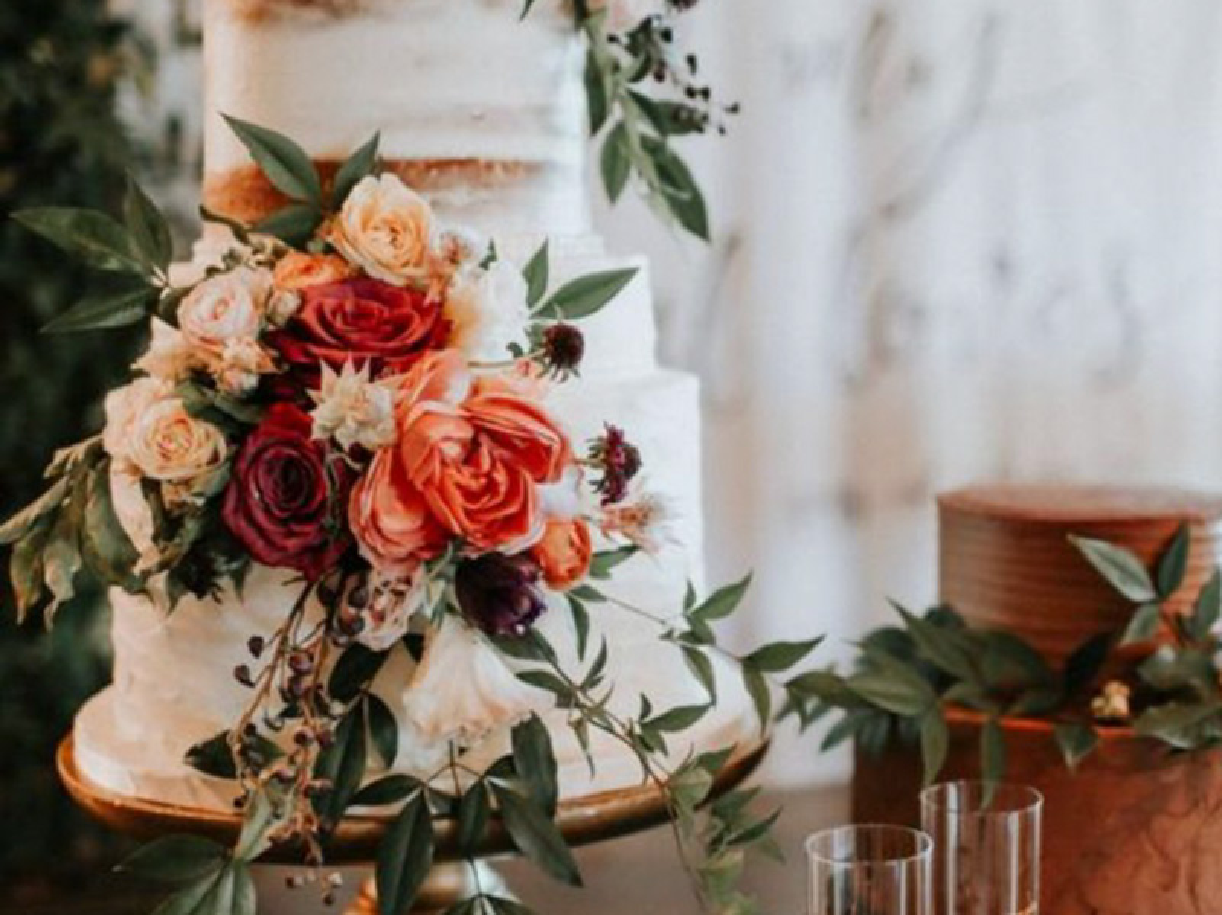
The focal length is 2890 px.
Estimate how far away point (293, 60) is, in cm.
137.3
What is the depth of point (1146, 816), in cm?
131.8
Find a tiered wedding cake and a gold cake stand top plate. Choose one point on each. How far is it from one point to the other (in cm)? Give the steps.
Tiered wedding cake: at (447, 136), depth ≈ 138.0 cm
Gold cake stand top plate: at (373, 825), depth ≈ 128.8 cm
Difference across the image ≈ 32.1 cm
Depth difference = 138.0 - 128.8 = 9.2 cm
Straight-line distance = sqrt(difference across the image^2 + depth difference^2) = sqrt(32.1^2 + 9.2^2) = 33.4 cm
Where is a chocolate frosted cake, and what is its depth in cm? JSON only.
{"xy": [1132, 787], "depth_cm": 131.6}
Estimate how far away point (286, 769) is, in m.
1.24
